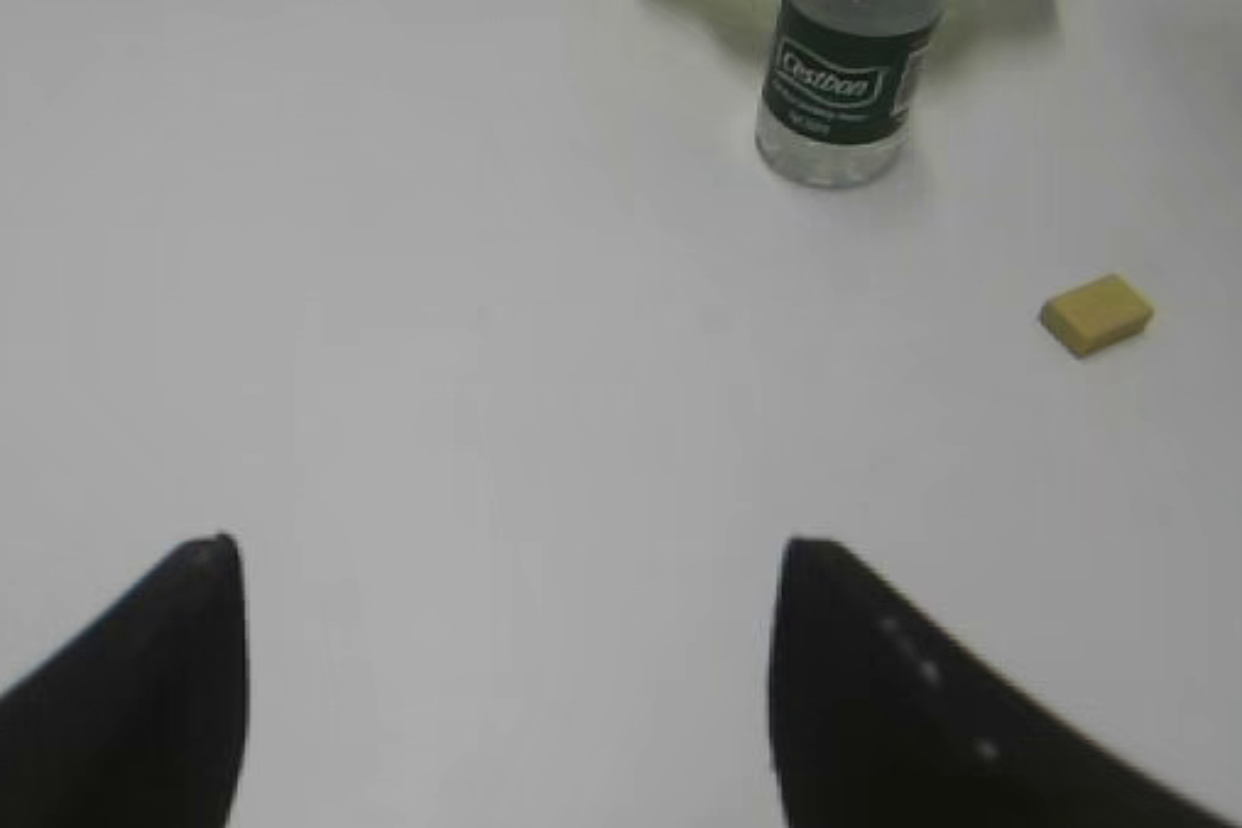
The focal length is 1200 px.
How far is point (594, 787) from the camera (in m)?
0.336
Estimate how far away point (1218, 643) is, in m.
0.362
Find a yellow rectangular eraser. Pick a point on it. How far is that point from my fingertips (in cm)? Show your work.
Where the fingertips would meet: at (500, 618), depth ≈ 12.0 cm
Yellow rectangular eraser: at (1106, 309), depth ≈ 43.4 cm
Forward = object depth - fingertip depth = 43.4 - 12.0 = 31.4 cm
Right of the fingertips ≈ 22.2 cm
Down from the fingertips ≈ -2.8 cm
Straight-line distance = sqrt(forward^2 + right^2 + down^2) = sqrt(31.4^2 + 22.2^2 + (-2.8)^2) = 38.6 cm
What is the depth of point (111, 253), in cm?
47.4
